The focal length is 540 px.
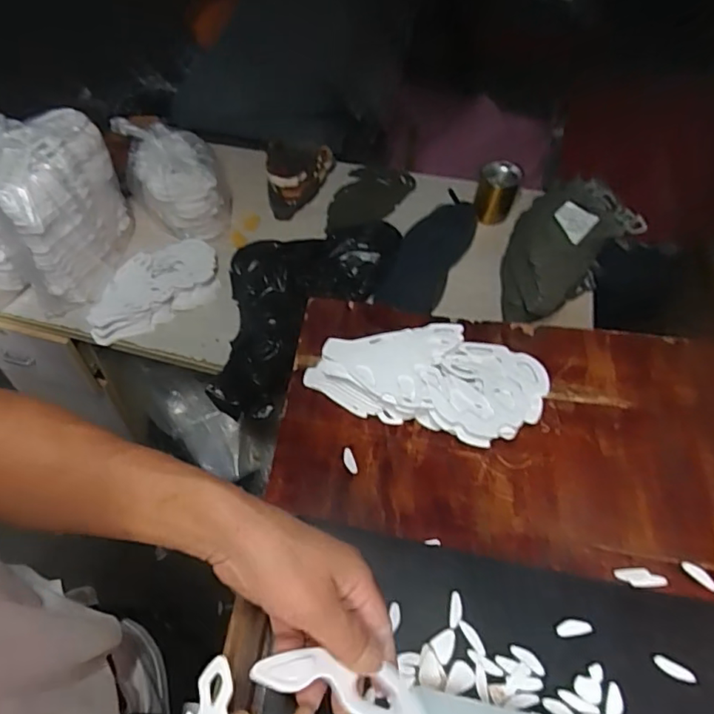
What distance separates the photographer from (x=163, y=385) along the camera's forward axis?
1.15 metres

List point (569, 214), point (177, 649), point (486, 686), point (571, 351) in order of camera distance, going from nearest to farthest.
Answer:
point (486, 686) → point (177, 649) → point (571, 351) → point (569, 214)

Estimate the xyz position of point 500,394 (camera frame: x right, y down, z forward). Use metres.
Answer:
(0.152, 0.040, 0.639)

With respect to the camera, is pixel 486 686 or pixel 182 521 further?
pixel 486 686

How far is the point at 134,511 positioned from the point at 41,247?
0.62 m

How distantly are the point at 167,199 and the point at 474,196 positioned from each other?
58.8 centimetres

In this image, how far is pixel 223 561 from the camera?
34.4 cm

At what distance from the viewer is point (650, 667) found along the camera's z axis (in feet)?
1.76

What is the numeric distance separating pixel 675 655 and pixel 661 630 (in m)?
0.02

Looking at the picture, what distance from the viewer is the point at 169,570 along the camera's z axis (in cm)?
64.8

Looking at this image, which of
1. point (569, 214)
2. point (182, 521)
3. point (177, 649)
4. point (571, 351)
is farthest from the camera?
point (569, 214)

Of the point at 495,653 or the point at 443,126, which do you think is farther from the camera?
the point at 443,126

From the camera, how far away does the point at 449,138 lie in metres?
1.95

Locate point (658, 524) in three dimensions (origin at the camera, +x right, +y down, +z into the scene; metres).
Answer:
(0.299, 0.169, 0.616)

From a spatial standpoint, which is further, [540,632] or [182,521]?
[540,632]

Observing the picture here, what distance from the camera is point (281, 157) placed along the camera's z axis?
108.1 cm

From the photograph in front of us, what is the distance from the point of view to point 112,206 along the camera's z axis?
3.044 feet

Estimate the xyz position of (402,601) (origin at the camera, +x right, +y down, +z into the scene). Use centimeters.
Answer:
(3.9, 23.8, 54.8)

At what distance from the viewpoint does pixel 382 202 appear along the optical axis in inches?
43.24

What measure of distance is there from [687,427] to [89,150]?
926 millimetres

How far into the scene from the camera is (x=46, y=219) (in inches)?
29.91

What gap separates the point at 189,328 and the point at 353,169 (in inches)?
19.92

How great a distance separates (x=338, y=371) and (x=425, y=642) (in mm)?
291
